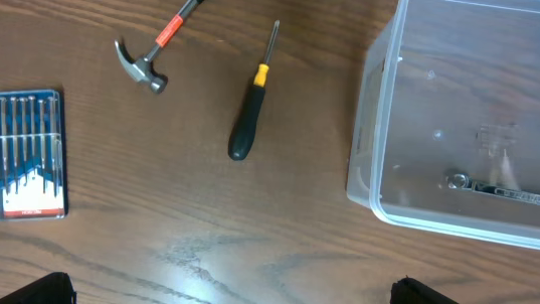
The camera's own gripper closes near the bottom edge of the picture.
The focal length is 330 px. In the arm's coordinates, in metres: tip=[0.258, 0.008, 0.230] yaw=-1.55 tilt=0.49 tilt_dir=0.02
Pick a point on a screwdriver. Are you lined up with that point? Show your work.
Screwdriver: pixel (243, 135)
Going straight down, the gripper lands at: (233, 218)
Gap right in the picture ~ 0.011 m
Gap up in the picture ~ 0.083 m
Picture right, in the arm's axes = (cos(yaw), sin(yaw)) = (cos(-1.55), sin(-1.55)) = (0.021, -1.000)
Picture up, in the arm's axes = (-sin(yaw), cos(yaw)) = (1.000, 0.021)
Move = gap right * picture right + gap up * picture up = 0.011 * (0.021, -1.000) + 0.083 * (1.000, 0.021) = (0.083, -0.009) m
New position = tip + move = (0.258, 0.008) + (0.083, -0.009) = (0.341, -0.001) m
Length of the move = sqrt(0.083**2 + (-0.009)**2) = 0.083 m
Lined up (within 0.02 m)? 0.083 >= 0.02, so no
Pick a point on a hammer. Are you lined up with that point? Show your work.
Hammer: pixel (138, 67)
Going straight down, the gripper lands at: (233, 218)
Gap right in the picture ~ -0.098 m
Gap up in the picture ~ 0.152 m
Picture right, in the arm's axes = (cos(yaw), sin(yaw)) = (cos(-1.55), sin(-1.55)) = (0.021, -1.000)
Picture up, in the arm's axes = (-sin(yaw), cos(yaw)) = (1.000, 0.021)
Move = gap right * picture right + gap up * picture up = -0.098 * (0.021, -1.000) + 0.152 * (1.000, 0.021) = (0.150, 0.101) m
New position = tip + move = (0.258, 0.008) + (0.150, 0.101) = (0.408, 0.109) m
Length of the move = sqrt(0.150**2 + 0.101**2) = 0.181 m
Lined up (within 0.02 m)? 0.181 >= 0.02, so no
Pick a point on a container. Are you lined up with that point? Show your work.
Container: pixel (451, 160)
Going straight down, the gripper lands at: (233, 218)
Gap right in the picture ~ 0.223 m
Gap up in the picture ~ 0.060 m
Picture right, in the arm's axes = (cos(yaw), sin(yaw)) = (cos(-1.55), sin(-1.55)) = (0.021, -1.000)
Picture up, in the arm's axes = (-sin(yaw), cos(yaw)) = (1.000, 0.021)
Move = gap right * picture right + gap up * picture up = 0.223 * (0.021, -1.000) + 0.060 * (1.000, 0.021) = (0.065, -0.222) m
New position = tip + move = (0.258, 0.008) + (0.065, -0.222) = (0.323, -0.214) m
Length of the move = sqrt(0.065**2 + (-0.222)**2) = 0.231 m
Lined up (within 0.02 m)? 0.231 >= 0.02, so no
